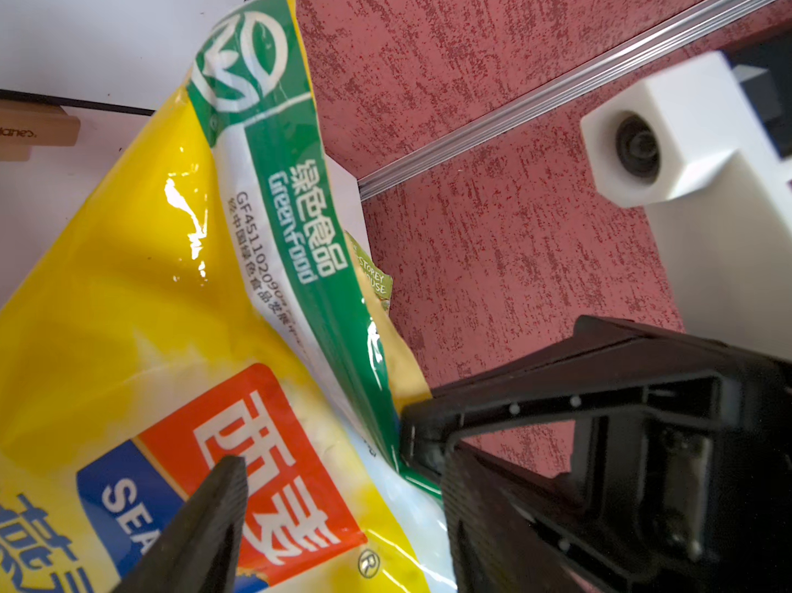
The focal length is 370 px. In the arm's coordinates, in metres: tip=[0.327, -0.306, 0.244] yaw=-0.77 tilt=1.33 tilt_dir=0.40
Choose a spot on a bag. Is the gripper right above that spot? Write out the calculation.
Bag: at (193, 335)
Going straight down, the gripper lands at: (296, 475)
Offset right in the image ≈ -0.032 m
Offset up in the image ≈ 0.030 m
Image right, in the arm's axes = (cos(yaw), sin(yaw)) = (cos(-0.77), sin(-0.77)) = (0.718, -0.696)
Image up, in the arm's axes = (-sin(yaw), cos(yaw)) = (0.696, 0.718)
Move = offset right × image right + offset up × image up = -0.032 × (0.718, -0.696) + 0.030 × (0.696, 0.718) = (-0.002, 0.044) m
New position = tip + move = (0.327, -0.306) + (-0.002, 0.044) = (0.325, -0.262) m
Distance to move = √((-0.002)² + 0.044²) = 0.044 m
Lined up (within 0.02 m)? 0.044 ≥ 0.02, so no
